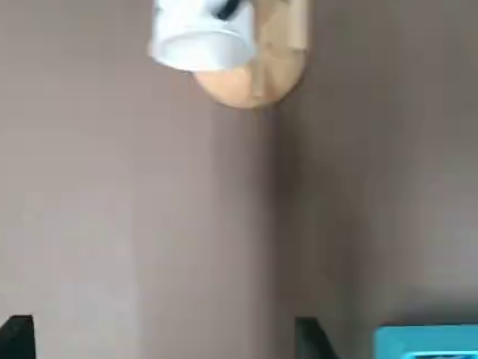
Determine the axial distance between the fingertips and the white mug. Report lengths in meters. Tell me briefly. Still 0.249m.
sideways and vertical correction to aim the gripper at the white mug (meters)? Answer in a sentence. That's 0.006m right and 0.142m up.
